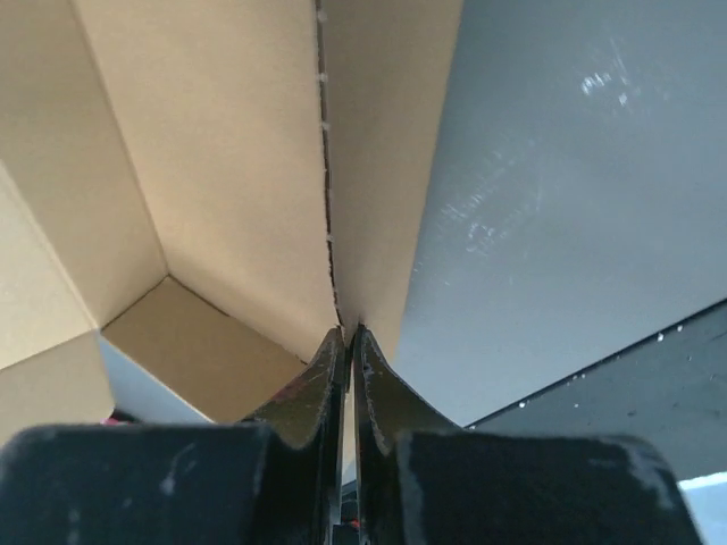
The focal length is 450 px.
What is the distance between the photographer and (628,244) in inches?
7.67

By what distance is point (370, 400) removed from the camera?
8.8cm

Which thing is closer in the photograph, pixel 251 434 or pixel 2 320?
pixel 251 434

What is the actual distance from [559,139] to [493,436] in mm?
169

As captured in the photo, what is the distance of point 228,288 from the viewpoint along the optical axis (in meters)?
0.310

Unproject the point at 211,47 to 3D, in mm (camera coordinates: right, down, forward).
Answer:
(-64, -96, 185)

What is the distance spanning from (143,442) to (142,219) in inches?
11.41

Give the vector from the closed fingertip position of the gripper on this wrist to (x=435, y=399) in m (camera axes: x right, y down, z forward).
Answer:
(0.056, 0.069, 0.176)

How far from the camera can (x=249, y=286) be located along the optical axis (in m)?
0.296

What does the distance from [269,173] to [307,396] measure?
155 mm

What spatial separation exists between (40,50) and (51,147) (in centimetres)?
4.3

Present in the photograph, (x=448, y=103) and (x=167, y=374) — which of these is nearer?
(x=448, y=103)

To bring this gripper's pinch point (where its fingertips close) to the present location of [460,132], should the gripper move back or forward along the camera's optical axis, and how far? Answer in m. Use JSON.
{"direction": "forward", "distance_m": 0.035}

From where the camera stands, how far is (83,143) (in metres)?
0.228

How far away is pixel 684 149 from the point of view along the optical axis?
16.2 centimetres

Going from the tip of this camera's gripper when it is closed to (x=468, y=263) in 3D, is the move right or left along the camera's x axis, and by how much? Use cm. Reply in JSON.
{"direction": "right", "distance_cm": 5.8}

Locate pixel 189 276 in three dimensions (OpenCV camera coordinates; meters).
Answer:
(-0.128, 0.000, 0.325)

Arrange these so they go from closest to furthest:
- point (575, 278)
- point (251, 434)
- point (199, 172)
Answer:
point (251, 434) → point (575, 278) → point (199, 172)

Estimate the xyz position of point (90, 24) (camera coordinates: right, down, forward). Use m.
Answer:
(-0.126, -0.116, 0.203)

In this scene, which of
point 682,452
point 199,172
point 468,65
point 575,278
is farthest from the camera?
point 682,452

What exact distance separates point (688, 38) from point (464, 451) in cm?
17.0

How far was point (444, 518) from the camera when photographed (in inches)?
1.15

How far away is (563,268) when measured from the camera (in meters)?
0.214

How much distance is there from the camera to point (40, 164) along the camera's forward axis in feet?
0.695

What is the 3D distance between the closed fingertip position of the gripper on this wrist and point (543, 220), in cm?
10.9

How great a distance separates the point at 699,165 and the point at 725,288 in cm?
6.6

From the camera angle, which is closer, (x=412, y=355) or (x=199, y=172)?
(x=199, y=172)
